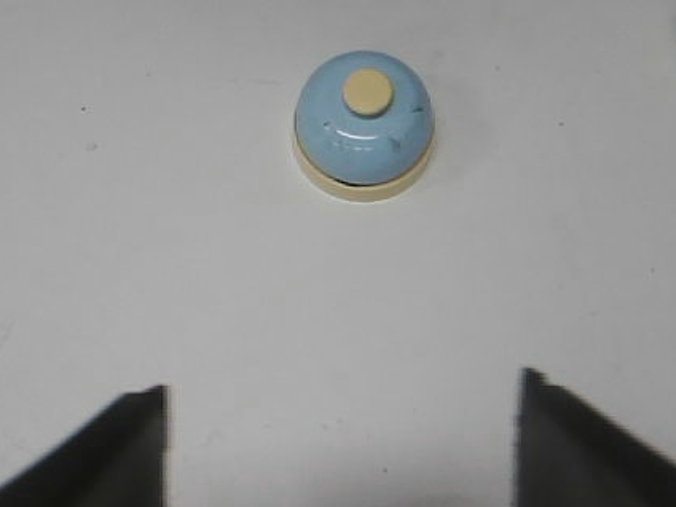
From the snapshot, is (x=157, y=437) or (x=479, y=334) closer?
(x=157, y=437)

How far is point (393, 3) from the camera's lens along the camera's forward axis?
384 millimetres

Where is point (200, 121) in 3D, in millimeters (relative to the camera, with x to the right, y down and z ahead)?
(-64, -61, 362)

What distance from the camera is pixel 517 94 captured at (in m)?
0.369

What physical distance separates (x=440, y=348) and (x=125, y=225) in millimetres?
147

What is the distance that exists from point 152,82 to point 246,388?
0.151 meters

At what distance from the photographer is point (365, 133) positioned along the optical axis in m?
0.322

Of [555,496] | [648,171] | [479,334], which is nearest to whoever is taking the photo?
[555,496]

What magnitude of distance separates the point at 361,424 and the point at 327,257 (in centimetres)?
7.3

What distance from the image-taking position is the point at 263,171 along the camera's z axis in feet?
1.163

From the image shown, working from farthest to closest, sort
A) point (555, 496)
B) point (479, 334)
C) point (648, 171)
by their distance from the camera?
point (648, 171)
point (479, 334)
point (555, 496)

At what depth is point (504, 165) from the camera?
14.08 inches

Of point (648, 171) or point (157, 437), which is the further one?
point (648, 171)

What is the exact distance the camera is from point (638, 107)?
0.366 m

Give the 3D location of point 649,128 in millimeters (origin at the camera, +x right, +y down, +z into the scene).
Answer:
(144, -58, 363)

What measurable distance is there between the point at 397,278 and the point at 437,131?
7.4 cm

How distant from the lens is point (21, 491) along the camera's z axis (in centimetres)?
8.5

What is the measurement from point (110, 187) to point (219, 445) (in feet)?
0.408

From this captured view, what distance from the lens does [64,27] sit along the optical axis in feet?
1.232

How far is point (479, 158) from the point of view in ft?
1.177

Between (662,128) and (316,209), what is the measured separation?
16.4 cm

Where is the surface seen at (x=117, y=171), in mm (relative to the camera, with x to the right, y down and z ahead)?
(-99, -37, 352)

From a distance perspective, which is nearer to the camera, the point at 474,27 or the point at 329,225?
the point at 329,225
